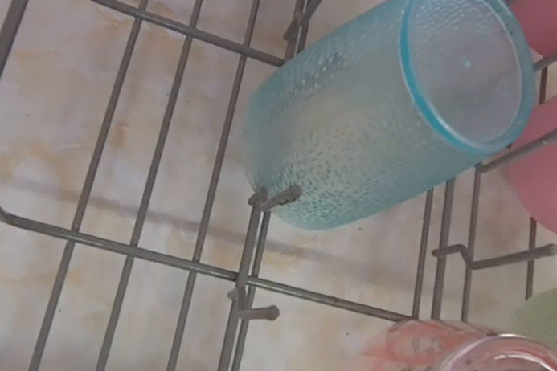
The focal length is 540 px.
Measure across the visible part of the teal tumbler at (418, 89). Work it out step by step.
Physical span ≈ 12.5 cm
Endpoints: (250, 182), (521, 33)
Span in pixels = √((521 − 250)² + (182 − 33)²) = 309 px
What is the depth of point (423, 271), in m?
0.314
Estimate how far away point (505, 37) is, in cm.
19.1
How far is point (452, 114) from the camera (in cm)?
17.3
